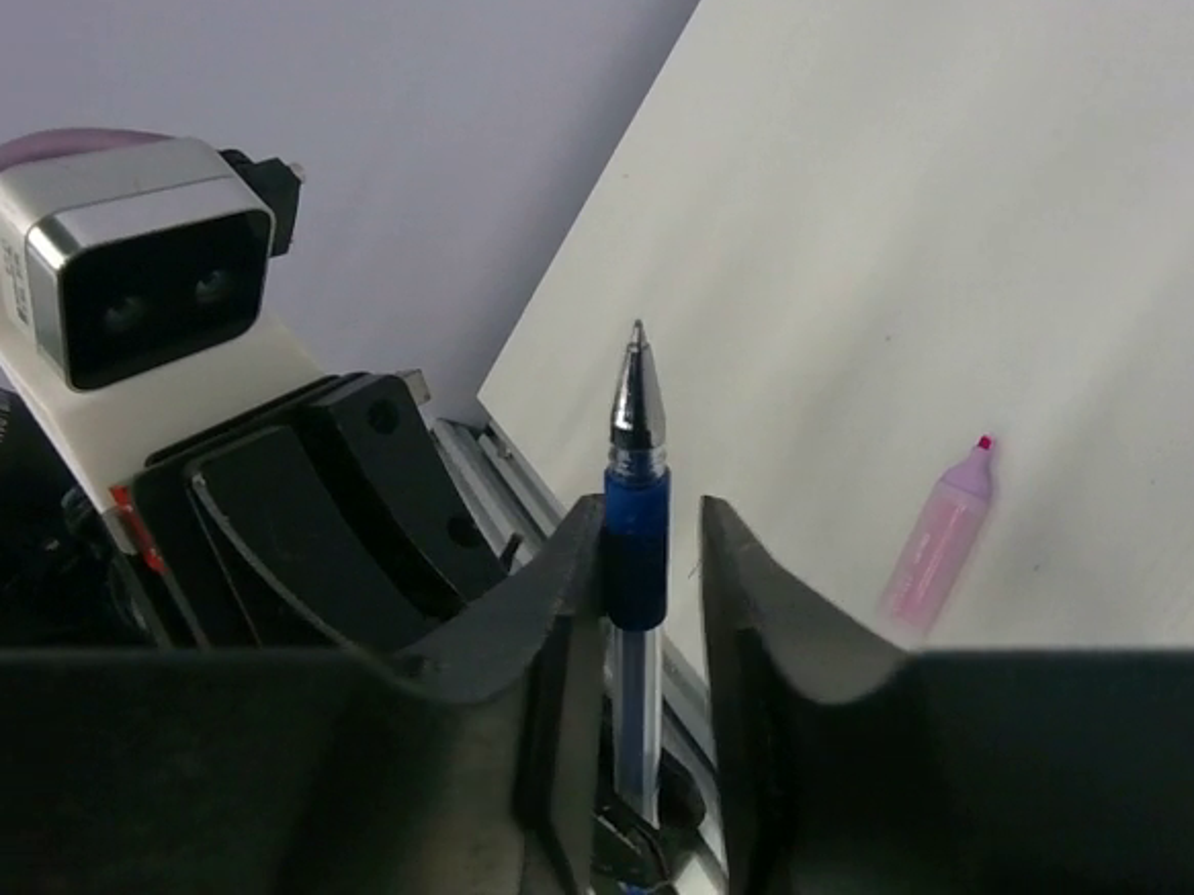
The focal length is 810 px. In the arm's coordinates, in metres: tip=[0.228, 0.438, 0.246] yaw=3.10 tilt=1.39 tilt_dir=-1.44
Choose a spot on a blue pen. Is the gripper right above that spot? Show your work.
Blue pen: at (635, 541)
Where the gripper would land: (1080, 654)
Gap right in the picture ≈ 0.015 m (measured in the arm's xy plane; from this camera angle, the point appears left of the landing spot)
Gap up in the picture ≈ -0.012 m (measured in the arm's xy plane; from this camera angle, the point appears above the landing spot)
Picture right, in the arm's axes = (cos(yaw), sin(yaw)) = (cos(3.10), sin(3.10)) = (-0.999, 0.042)
Picture up, in the arm's axes = (-sin(yaw), cos(yaw)) = (-0.042, -0.999)
Move = gap right × picture right + gap up × picture up = 0.015 × (-0.999, 0.042) + (-0.012) × (-0.042, -0.999) = (-0.014, 0.013) m
Goal = tip + move = (0.228, 0.438) + (-0.014, 0.013) = (0.214, 0.451) m
Distance to move = √((-0.014)² + 0.013²) = 0.019 m
Lined up (within 0.02 m)? 0.019 < 0.02, so yes
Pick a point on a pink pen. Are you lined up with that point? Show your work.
Pink pen: at (930, 562)
Where the gripper would land: (1080, 654)
Gap right in the picture ≈ -0.049 m
Gap up in the picture ≈ 0.042 m
Picture right, in the arm's axes = (cos(yaw), sin(yaw)) = (cos(3.10), sin(3.10)) = (-0.999, 0.042)
Picture up, in the arm's axes = (-sin(yaw), cos(yaw)) = (-0.042, -0.999)
Move = gap right × picture right + gap up × picture up = -0.049 × (-0.999, 0.042) + 0.042 × (-0.042, -0.999) = (0.047, -0.044) m
Goal = tip + move = (0.228, 0.438) + (0.047, -0.044) = (0.275, 0.394) m
Distance to move = √(0.047² + (-0.044)²) = 0.064 m
Lined up (within 0.02 m)? 0.064 ≥ 0.02, so no
